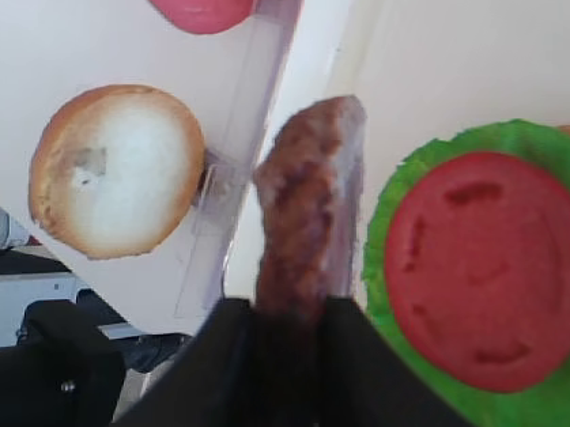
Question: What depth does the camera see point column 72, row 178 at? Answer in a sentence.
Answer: The camera is separated from point column 72, row 178 by 33 centimeters.

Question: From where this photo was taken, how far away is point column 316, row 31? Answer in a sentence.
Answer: In camera coordinates, point column 316, row 31 has a depth of 33 centimeters.

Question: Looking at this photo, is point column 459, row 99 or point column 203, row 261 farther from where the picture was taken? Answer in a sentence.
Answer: From the camera's viewpoint, the farther of point column 459, row 99 and point column 203, row 261 is point column 203, row 261.

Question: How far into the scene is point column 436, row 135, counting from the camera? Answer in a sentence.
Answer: The camera's distance to point column 436, row 135 comes out to 29 centimeters.

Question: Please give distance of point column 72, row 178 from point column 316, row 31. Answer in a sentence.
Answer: The real-world distance between point column 72, row 178 and point column 316, row 31 is approximately 14 centimeters.

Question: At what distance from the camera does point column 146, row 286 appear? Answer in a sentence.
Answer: Point column 146, row 286 sits 44 centimeters from the camera.

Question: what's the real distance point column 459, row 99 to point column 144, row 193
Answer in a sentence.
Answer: The segment joining point column 459, row 99 and point column 144, row 193 has a length of 17 centimeters.

